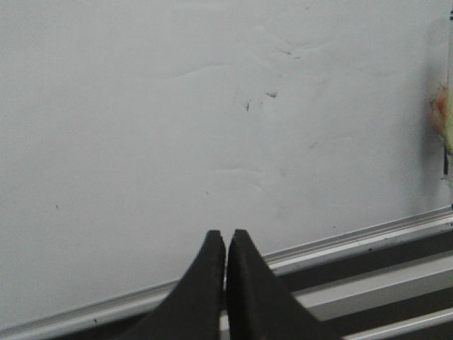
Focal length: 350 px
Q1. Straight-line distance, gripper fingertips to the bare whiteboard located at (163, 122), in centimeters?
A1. 14.0 centimeters.

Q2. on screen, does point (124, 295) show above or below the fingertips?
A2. Below.

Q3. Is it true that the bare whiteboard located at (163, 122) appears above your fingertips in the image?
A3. Yes.

